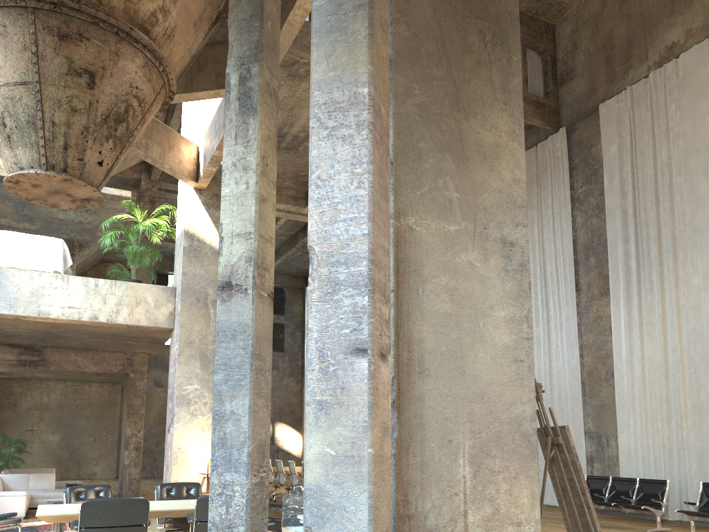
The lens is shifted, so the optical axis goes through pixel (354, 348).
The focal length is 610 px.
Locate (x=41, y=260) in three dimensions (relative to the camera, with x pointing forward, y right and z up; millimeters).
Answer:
(10072, -5186, 1459)

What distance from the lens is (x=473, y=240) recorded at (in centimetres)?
402

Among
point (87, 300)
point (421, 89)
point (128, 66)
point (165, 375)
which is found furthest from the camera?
point (165, 375)

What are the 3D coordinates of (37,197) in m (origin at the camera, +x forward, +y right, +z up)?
(5.66, -2.95, 1.40)

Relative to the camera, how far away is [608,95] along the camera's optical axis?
13.2m

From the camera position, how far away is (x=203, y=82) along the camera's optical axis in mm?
7518

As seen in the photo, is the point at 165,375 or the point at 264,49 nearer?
the point at 264,49

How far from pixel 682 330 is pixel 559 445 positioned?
8133 mm

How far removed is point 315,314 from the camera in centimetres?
280

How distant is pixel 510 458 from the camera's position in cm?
390

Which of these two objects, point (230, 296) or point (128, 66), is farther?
point (128, 66)

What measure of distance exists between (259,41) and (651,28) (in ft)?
35.8

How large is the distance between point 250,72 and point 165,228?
6.98 meters

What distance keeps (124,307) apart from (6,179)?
15.7ft

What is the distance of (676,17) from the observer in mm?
11811

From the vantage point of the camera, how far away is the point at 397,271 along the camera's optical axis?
372cm

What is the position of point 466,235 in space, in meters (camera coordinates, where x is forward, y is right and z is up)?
(4.00, 0.73, 0.74)

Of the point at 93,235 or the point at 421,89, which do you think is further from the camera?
the point at 93,235

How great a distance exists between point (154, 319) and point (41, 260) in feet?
6.87

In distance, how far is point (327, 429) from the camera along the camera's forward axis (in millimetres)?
2703

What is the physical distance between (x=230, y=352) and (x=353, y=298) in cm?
192

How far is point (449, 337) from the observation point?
12.5 ft

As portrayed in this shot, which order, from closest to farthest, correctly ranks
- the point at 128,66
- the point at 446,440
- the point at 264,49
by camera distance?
the point at 446,440
the point at 264,49
the point at 128,66
